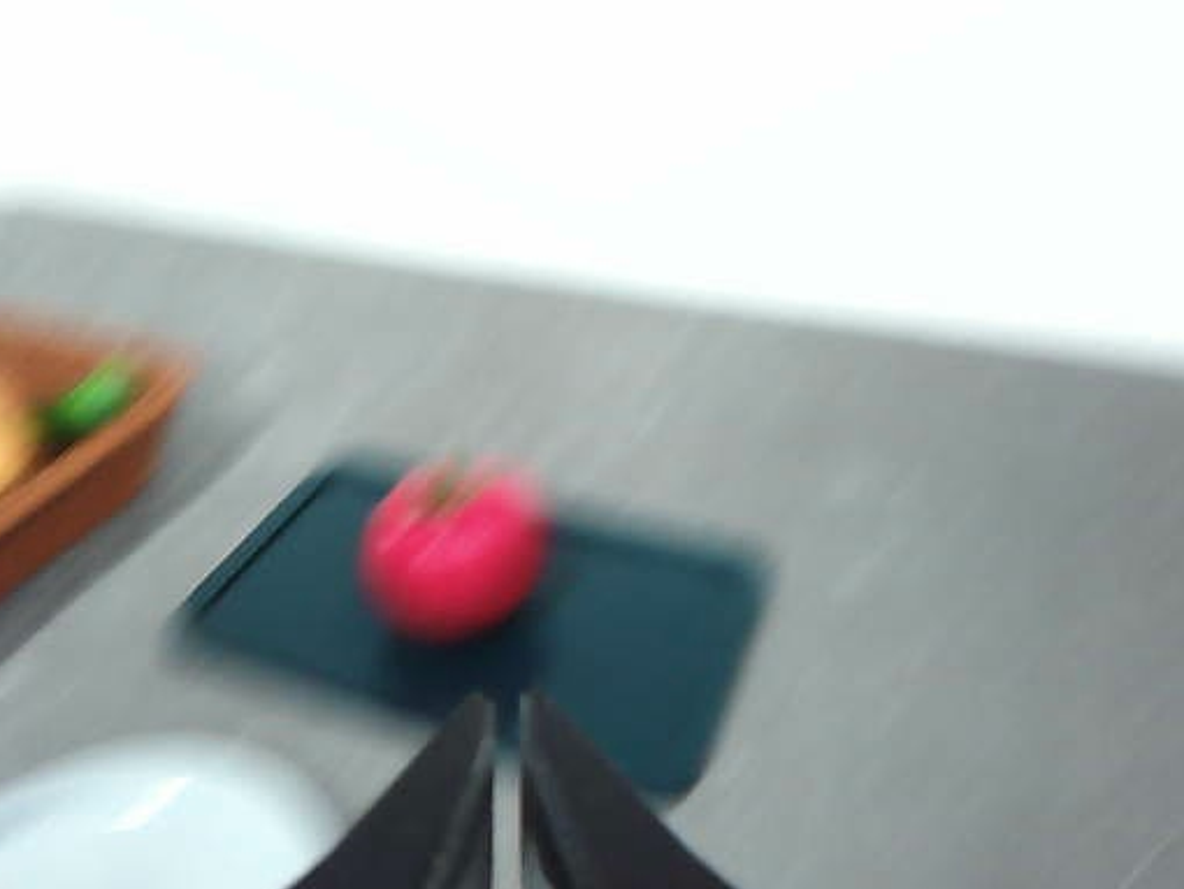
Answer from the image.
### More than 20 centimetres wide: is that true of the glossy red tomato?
nope

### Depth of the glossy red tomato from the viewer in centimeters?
46.4 centimetres

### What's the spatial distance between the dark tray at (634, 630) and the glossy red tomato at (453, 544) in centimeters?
10.1 centimetres

